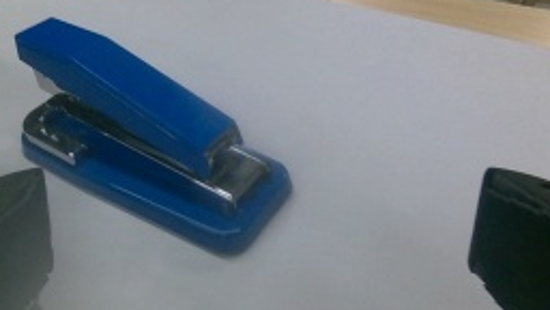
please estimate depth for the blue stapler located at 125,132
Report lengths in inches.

8.0 in.

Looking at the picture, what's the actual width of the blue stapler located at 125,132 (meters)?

0.059 m.

